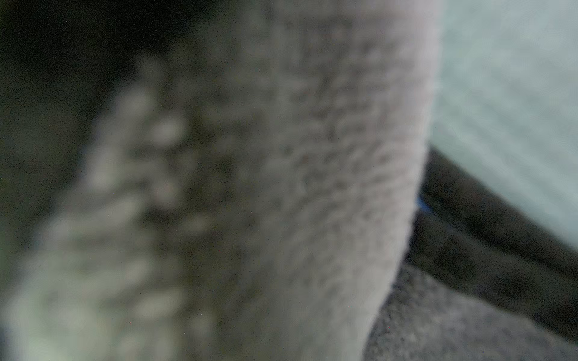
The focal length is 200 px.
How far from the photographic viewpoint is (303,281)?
5.5 centimetres

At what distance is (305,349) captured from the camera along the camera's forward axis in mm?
56

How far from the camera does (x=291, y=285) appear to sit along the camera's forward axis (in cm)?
5.3

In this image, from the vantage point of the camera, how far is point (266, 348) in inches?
1.94
